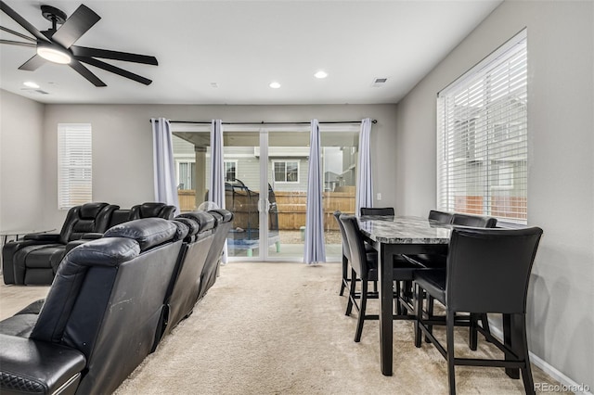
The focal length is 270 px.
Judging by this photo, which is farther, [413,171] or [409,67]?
[413,171]

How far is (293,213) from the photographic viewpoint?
482 centimetres

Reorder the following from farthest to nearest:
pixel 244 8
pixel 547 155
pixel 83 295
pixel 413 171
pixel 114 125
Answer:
pixel 114 125
pixel 413 171
pixel 244 8
pixel 547 155
pixel 83 295

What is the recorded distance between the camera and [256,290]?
3.30m

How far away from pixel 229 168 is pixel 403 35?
10.6 ft

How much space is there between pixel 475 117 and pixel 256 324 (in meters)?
2.80

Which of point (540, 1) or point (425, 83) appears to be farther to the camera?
point (425, 83)

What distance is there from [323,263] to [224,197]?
201 cm

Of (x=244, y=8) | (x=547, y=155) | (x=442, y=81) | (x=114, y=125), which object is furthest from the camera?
(x=114, y=125)

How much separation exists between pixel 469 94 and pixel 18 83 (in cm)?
573

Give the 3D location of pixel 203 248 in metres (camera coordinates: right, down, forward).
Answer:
(-0.74, 0.40, 2.17)

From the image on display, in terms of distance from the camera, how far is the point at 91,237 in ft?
10.6

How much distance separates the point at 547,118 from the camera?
1.78 m

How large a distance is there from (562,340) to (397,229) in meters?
1.13

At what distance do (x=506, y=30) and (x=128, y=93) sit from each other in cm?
468

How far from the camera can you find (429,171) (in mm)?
3477

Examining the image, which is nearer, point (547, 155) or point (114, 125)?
point (547, 155)

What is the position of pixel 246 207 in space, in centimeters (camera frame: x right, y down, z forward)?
(-89, 17, 478)

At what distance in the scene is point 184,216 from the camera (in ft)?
6.53

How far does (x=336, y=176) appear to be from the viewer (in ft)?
15.6

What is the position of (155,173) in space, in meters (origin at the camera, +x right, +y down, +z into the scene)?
(-2.35, -0.39, 4.52)

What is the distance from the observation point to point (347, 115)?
462cm

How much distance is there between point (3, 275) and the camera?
3371mm
